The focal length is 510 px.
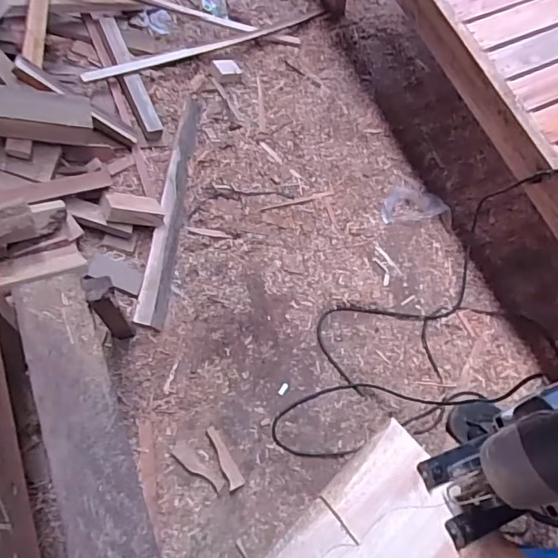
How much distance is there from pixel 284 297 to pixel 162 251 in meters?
0.298

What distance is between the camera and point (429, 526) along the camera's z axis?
15.41 inches

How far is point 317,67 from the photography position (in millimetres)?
1454

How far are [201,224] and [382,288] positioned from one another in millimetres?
460

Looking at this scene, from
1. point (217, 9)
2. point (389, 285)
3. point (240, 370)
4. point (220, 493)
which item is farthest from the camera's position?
point (217, 9)

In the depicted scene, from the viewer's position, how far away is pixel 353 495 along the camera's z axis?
1.273ft

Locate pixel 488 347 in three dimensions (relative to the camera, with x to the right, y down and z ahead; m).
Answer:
(0.484, 0.158, 1.178)

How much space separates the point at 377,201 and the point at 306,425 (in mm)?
589

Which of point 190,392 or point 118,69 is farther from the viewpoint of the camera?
point 118,69

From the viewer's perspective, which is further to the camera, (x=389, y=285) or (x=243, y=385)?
(x=389, y=285)

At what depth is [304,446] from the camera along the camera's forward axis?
1081mm

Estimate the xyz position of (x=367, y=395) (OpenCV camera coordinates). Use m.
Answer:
(0.195, 0.255, 1.119)

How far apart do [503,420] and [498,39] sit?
927 mm

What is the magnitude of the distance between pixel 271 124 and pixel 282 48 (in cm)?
26.6

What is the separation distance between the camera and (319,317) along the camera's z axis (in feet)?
3.874

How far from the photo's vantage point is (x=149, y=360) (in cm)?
106.5

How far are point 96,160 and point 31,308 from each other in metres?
0.454

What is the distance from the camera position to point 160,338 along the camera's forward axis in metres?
1.091

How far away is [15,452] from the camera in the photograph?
1.489 feet

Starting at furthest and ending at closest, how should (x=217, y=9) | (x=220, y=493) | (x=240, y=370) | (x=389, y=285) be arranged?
(x=217, y=9) → (x=389, y=285) → (x=240, y=370) → (x=220, y=493)

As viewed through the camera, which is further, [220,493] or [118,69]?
[118,69]

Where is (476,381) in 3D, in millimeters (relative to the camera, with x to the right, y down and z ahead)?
(445, 231, 1152)

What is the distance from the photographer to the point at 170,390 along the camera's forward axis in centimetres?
106.9
